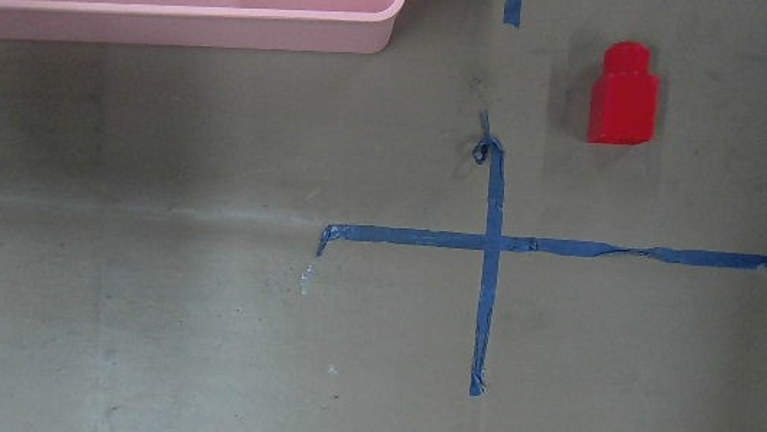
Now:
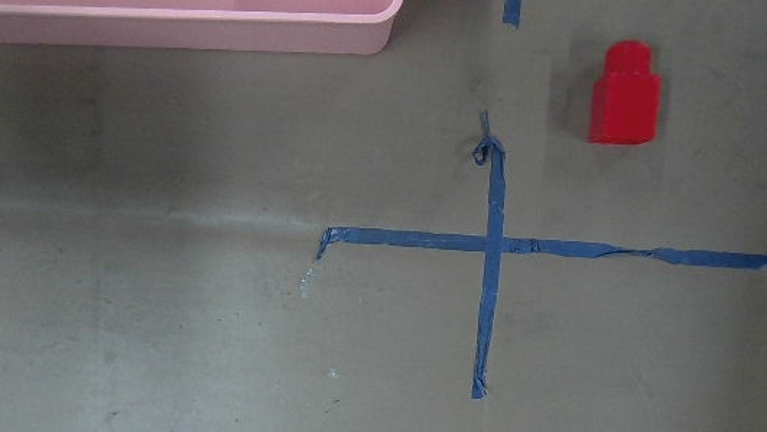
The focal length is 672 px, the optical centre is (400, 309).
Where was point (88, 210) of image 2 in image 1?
[90, 205]
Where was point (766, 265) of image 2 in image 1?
[762, 265]
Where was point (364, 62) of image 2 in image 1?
[365, 61]
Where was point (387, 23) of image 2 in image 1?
[389, 22]
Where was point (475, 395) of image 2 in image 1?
[473, 392]
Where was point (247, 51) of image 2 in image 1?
[249, 49]
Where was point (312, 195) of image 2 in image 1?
[313, 193]
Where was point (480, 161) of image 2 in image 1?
[479, 160]
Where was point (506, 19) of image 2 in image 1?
[506, 20]
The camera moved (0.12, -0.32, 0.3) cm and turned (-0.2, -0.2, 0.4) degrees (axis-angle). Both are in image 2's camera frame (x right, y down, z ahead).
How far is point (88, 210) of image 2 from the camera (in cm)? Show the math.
In image 1: (90, 205)
Lens distortion: small
With the camera's turn undone = (90, 205) rotated by (0.2, 0.2, -0.4) degrees = (92, 205)
Shift in y = 205 - 210 = -5 px, too small to triangulate
Estimated depth ~ 43.0 cm
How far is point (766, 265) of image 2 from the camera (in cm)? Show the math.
In image 1: (762, 265)
Lens distortion: small
With the camera's turn undone = (762, 265) rotated by (0.2, 0.2, -0.4) degrees = (765, 260)
Shift in y = 260 - 265 = -5 px, too small to triangulate
Estimated depth ~ 43.5 cm
